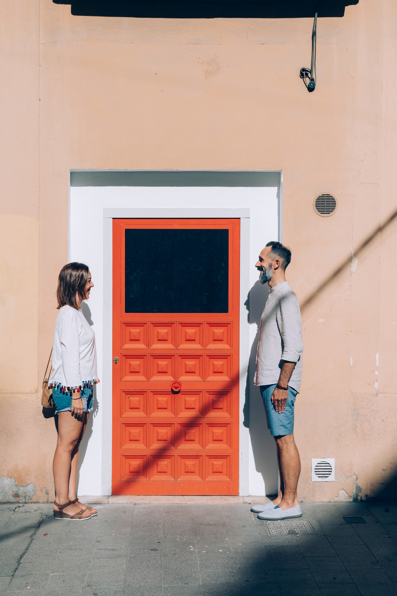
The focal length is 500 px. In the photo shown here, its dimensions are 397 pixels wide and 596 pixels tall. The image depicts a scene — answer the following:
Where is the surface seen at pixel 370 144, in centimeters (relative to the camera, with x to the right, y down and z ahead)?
(147, -131, 426)

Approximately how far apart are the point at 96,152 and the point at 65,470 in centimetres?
259

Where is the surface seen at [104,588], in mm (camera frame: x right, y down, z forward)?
(-574, 1772, 3053)

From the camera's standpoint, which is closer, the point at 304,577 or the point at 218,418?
the point at 304,577

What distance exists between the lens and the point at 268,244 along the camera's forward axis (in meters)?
4.00

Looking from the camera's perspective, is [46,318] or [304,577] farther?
[46,318]

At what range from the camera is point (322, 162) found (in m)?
4.26

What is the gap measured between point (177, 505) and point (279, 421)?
1198mm

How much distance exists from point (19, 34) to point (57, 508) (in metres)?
3.88

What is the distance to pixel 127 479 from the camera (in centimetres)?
442

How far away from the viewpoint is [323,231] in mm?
4277

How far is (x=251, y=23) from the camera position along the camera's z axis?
4223 mm

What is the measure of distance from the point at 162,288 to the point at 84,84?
184 centimetres

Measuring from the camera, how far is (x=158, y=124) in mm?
4207

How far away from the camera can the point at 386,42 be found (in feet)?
13.9

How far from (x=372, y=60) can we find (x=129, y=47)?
2057mm

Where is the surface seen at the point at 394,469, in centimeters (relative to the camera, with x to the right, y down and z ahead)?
(169, 147, 430)

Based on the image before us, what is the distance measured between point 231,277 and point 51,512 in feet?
8.09

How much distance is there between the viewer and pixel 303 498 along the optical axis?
4.29 meters

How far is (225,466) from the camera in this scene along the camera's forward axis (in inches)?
175
